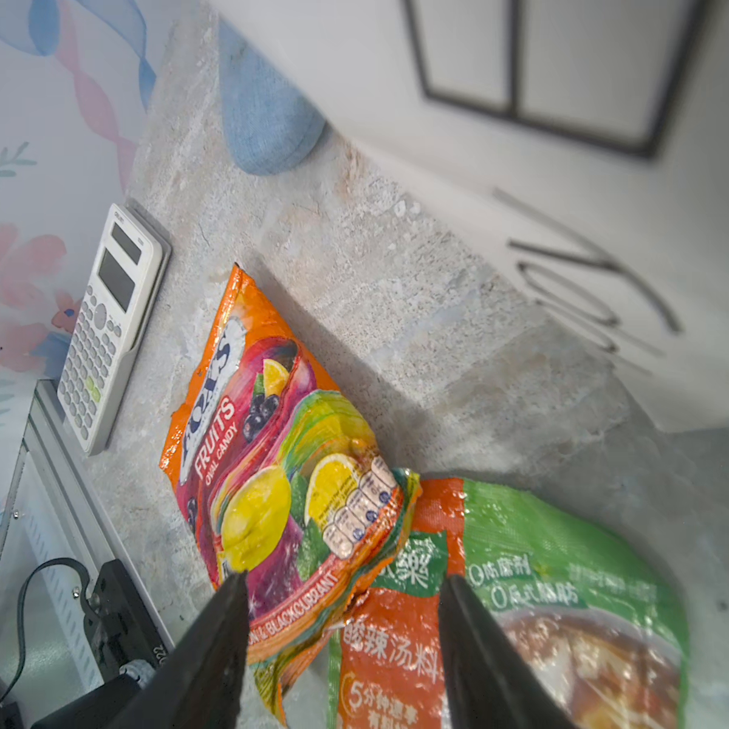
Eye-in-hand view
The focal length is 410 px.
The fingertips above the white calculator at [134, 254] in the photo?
no
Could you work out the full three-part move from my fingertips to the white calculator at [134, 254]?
left by 15cm, up by 3cm, forward by 22cm
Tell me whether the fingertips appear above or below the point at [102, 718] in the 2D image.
above
